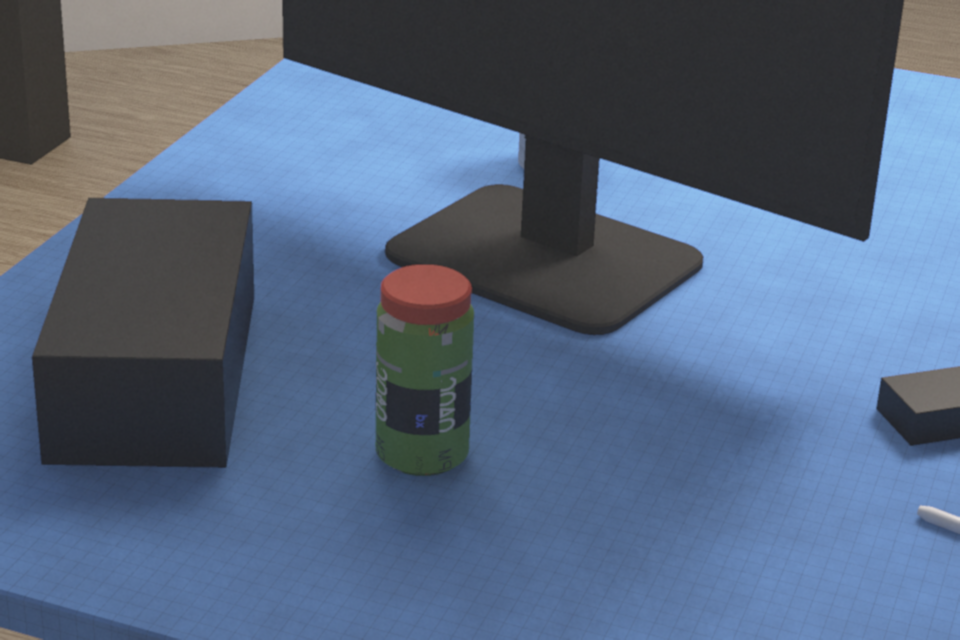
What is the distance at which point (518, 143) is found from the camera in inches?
69.91

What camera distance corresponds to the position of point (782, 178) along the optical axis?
1.41 m

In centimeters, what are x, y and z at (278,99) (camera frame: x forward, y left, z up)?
(184.6, 19.1, 20.9)

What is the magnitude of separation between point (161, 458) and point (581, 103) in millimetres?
433

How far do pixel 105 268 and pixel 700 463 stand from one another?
1.421 feet

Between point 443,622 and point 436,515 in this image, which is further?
point 436,515

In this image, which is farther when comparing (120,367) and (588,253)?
(588,253)

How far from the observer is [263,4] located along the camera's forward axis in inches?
155.92

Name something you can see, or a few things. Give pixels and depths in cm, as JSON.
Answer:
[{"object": "monitor", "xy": [630, 102], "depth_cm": 145.9}, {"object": "jar", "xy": [424, 370], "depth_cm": 124.8}]

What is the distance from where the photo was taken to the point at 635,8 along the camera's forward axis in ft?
4.67

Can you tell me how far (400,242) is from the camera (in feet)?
5.16

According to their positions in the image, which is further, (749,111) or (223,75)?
(223,75)

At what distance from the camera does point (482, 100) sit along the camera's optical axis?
1.54 meters

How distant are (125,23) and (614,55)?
8.562 ft

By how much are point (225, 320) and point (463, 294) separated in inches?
6.67

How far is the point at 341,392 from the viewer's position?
1.38m

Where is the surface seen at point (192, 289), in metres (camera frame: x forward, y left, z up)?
(1.335, 0.197, 0.021)

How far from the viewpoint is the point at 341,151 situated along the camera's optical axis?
5.731ft
